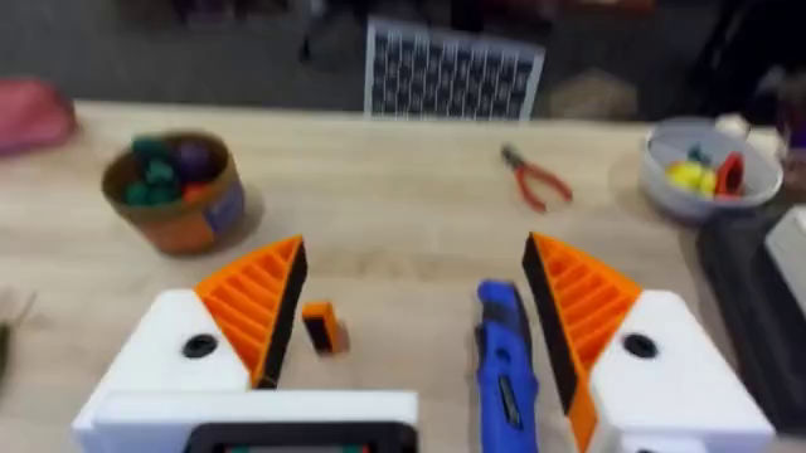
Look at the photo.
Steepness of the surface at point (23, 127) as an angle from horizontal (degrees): 71 deg
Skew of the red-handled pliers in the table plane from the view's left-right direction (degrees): 65 deg
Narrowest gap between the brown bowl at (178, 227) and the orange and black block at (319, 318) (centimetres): 17.9 cm
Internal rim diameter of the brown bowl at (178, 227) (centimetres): 12.5 cm
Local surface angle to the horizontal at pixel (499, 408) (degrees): 22 deg
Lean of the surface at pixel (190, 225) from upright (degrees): 7 deg
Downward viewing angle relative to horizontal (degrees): 49 deg
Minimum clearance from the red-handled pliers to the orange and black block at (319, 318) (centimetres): 29.7 cm
